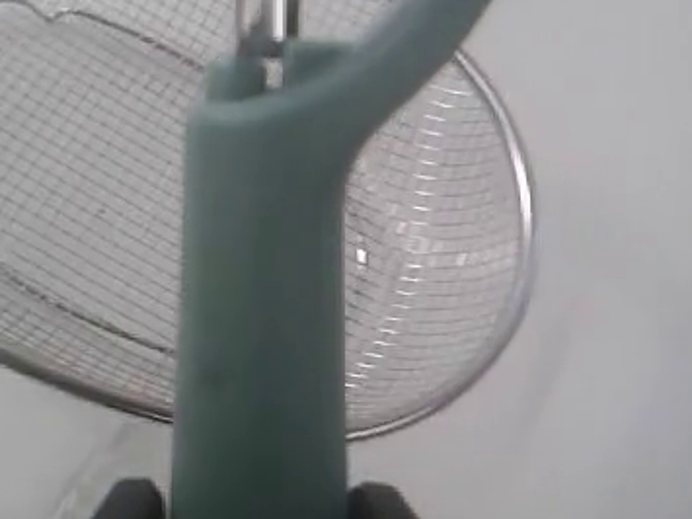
(1) what's the real distance the spot at column 453, row 250 to the spot at column 312, row 272
In inches, please.
Solution: 11.1 in
(2) Need depth of the spot at column 396, row 471 from the camera. In inches, please.
Solution: 14.5 in
(3) Identify the one closer to the camera: the spot at column 312, row 272 or the spot at column 453, row 250.
Solution: the spot at column 312, row 272
(4) Which has the lower depth value, the spot at column 225, row 352 or the spot at column 576, row 82?
Solution: the spot at column 225, row 352
(5) How far is the spot at column 271, row 256 from me, looking through this camera in inches?
Solution: 4.0 in
